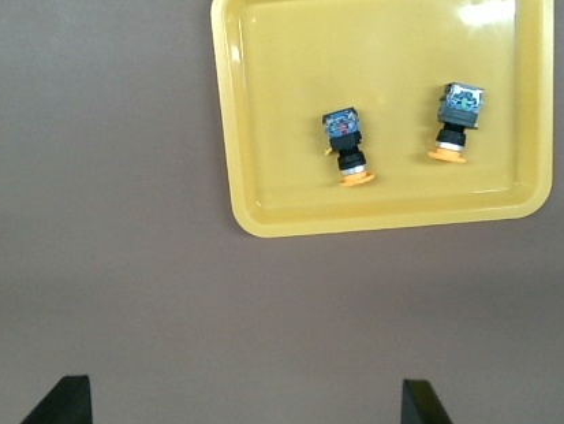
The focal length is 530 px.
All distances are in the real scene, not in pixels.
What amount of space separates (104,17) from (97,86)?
0.237ft

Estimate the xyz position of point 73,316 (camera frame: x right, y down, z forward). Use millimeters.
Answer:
(-244, 122, 619)

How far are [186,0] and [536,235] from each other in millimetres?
451

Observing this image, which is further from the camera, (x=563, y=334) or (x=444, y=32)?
(x=563, y=334)

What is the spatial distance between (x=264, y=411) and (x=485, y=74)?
1.494ft

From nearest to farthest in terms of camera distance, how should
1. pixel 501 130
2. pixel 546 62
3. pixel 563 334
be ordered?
1. pixel 546 62
2. pixel 501 130
3. pixel 563 334

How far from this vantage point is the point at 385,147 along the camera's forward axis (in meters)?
0.564

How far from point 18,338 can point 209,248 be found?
258 millimetres

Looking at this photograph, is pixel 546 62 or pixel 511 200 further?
pixel 511 200

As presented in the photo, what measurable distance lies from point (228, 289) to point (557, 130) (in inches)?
15.60

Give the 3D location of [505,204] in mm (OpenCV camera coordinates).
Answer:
(236, -8, 553)

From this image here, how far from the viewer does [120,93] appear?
0.562 metres

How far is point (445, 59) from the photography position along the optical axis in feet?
1.778

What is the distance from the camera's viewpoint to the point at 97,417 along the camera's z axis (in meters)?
0.647

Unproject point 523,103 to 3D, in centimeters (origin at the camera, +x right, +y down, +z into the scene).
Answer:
(25.1, -11.3, 54.2)

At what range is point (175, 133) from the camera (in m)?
0.569

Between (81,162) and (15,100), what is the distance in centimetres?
9.5

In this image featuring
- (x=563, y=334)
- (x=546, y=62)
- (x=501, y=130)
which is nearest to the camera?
(x=546, y=62)

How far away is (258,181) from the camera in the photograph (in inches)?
22.75

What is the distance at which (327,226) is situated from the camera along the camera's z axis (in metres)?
0.563

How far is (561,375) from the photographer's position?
60.9cm

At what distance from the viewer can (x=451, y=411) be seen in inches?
24.61

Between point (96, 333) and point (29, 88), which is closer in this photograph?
point (29, 88)
